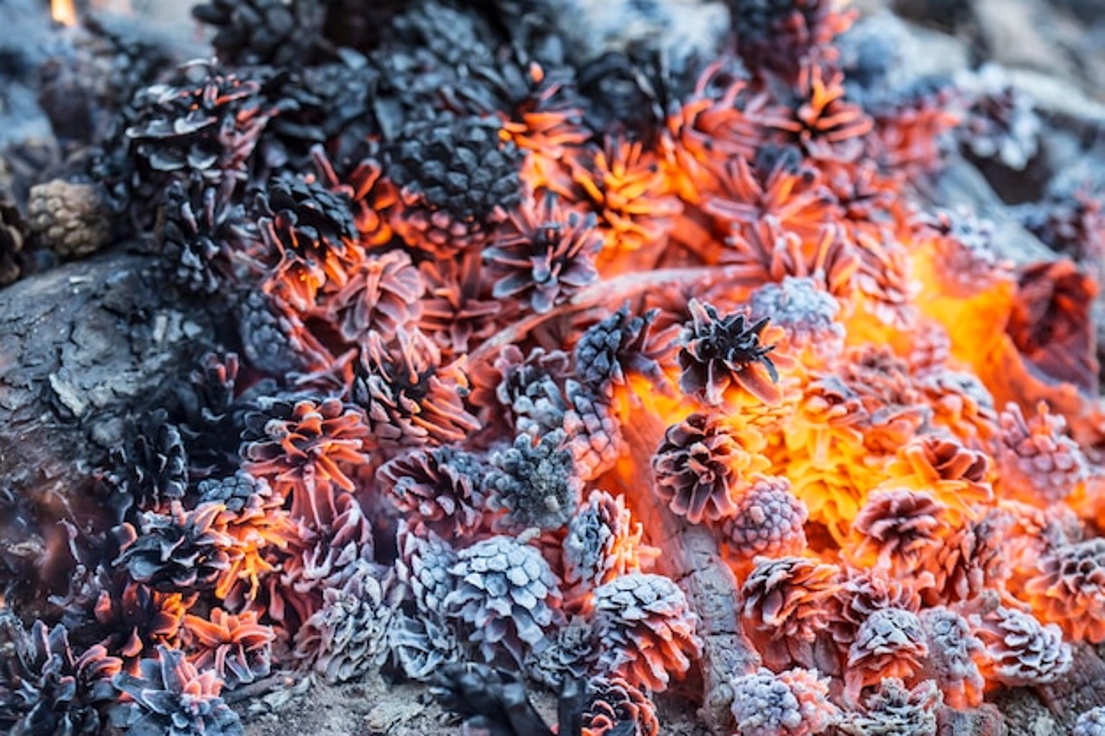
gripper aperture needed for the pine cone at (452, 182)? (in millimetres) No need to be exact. 46 millimetres.
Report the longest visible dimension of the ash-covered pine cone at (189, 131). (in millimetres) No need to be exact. 57 millimetres.
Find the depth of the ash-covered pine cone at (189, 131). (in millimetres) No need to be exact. 531 millimetres.
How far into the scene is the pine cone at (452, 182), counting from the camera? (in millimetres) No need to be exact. 536 millimetres.
